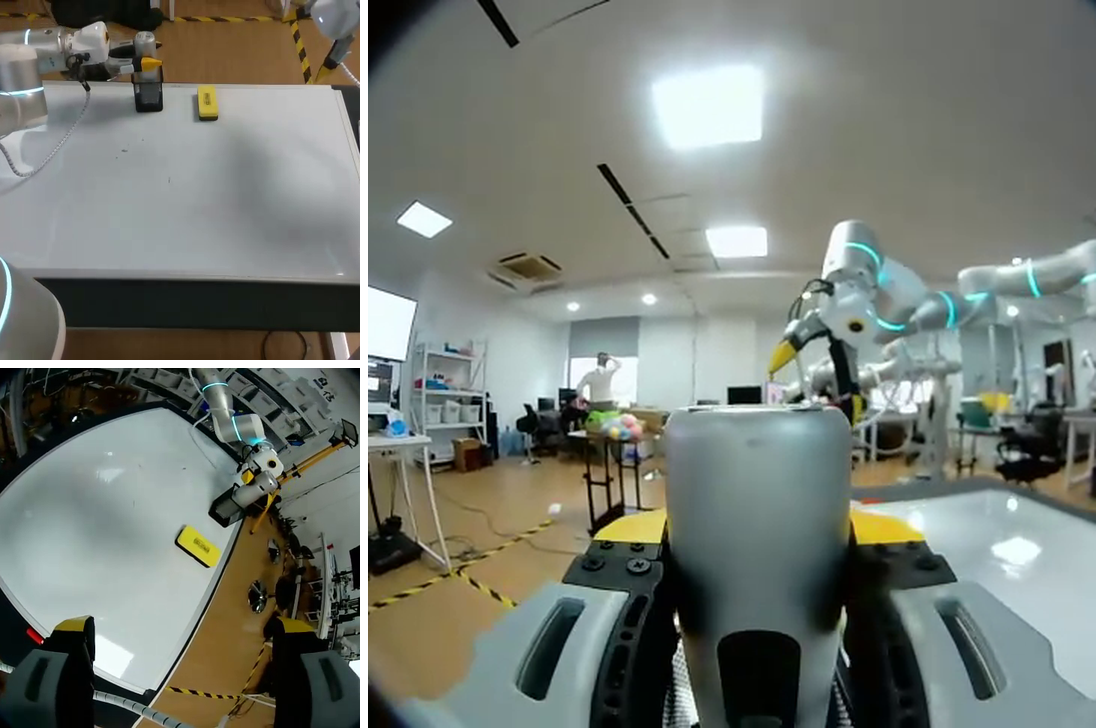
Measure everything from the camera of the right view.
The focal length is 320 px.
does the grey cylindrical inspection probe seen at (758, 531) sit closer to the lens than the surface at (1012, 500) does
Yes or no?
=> yes
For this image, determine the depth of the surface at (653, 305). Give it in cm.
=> roughly 486.7 cm
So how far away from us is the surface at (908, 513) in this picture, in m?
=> roughly 0.471 m
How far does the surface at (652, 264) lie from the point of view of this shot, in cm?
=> roughly 376.2 cm
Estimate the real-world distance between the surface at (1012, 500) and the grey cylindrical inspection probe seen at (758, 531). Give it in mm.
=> roughly 665 mm
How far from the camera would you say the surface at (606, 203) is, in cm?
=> roughly 240.7 cm
